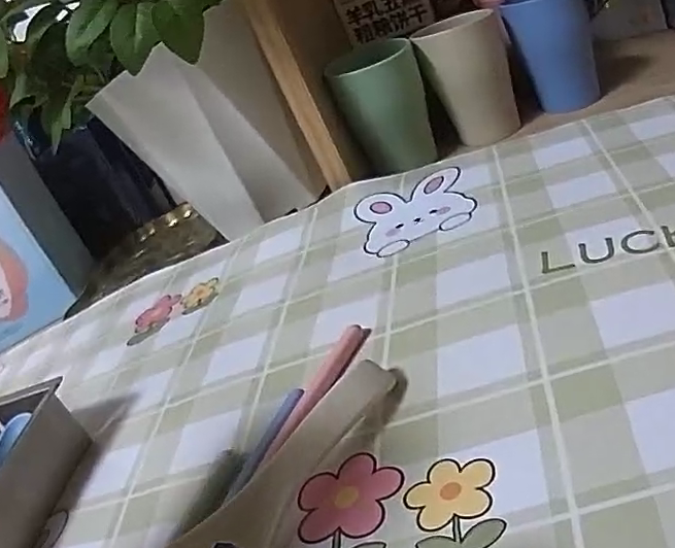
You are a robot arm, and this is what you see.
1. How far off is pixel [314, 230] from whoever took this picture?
0.432 metres.
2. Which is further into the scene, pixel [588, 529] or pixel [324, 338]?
Pixel [324, 338].
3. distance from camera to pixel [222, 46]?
0.459 metres.
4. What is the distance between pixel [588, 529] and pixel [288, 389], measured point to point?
0.162 metres.
